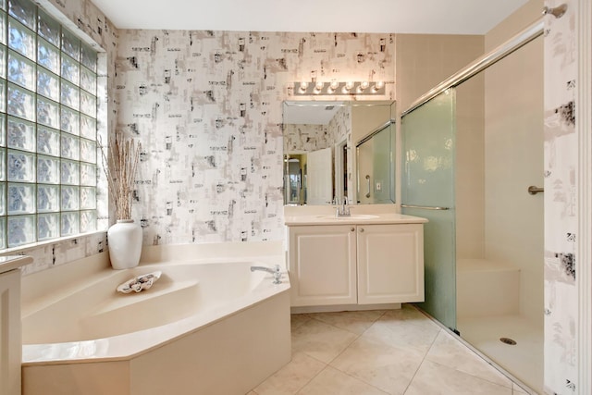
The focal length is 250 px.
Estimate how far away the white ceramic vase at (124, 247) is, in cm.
185.8
